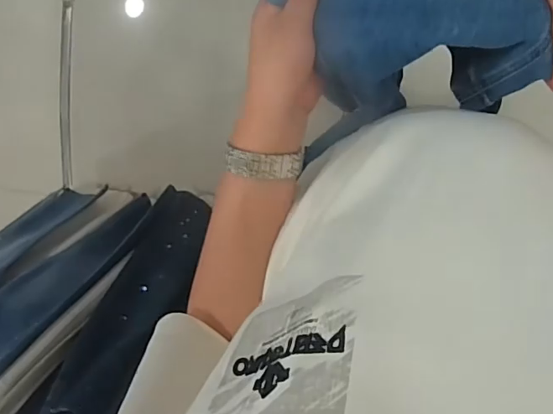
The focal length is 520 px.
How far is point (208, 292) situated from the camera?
1.422 ft

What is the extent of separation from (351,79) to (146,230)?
2.887 ft

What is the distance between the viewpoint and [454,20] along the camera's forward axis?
35.2 centimetres

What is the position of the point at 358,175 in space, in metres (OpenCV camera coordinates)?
(0.059, -0.023, 0.370)

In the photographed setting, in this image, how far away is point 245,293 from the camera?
1.380 ft

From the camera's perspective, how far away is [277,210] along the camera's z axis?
433 mm

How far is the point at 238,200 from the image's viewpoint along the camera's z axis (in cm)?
41.9

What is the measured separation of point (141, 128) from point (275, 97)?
1.28m

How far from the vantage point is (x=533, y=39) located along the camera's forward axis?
1.125 feet

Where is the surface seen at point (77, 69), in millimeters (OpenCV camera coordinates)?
(-685, -451, 1605)

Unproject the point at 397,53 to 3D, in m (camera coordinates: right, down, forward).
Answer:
(0.089, -0.117, 0.369)

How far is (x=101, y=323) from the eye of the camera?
0.91 m

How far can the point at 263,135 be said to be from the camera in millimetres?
411

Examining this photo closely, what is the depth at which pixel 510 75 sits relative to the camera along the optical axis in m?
0.39
